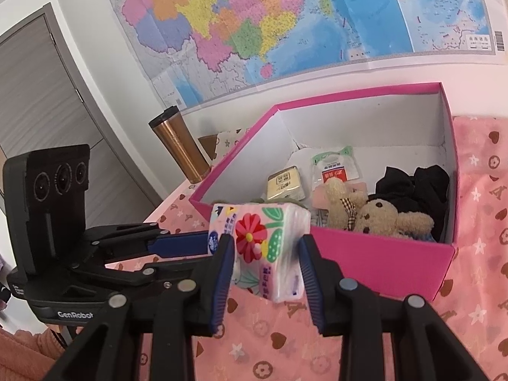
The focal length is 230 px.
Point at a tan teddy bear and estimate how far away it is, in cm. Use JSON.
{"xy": [380, 216], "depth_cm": 18.0}
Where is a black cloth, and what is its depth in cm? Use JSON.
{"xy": [418, 187], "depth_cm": 20.5}
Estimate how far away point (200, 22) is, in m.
0.406
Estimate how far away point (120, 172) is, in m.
1.281
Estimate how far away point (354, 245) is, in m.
0.152
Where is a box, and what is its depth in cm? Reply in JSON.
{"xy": [384, 263], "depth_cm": 14.9}
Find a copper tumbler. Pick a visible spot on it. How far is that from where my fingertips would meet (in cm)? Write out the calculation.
Where the fingertips would meet: at (267, 248), depth ≈ 12.9 cm
Copper tumbler: at (183, 146), depth ≈ 52.7 cm
Forward = object depth − fingertip depth = 52.7 − 12.9 = 39.8 cm
Right of the fingertips ≈ -19.5 cm
Down from the fingertips ≈ -12.5 cm
Distance = √(forward² + right² + down²) = √(39.8² + (-19.5)² + (-12.5)²) = 46.0 cm
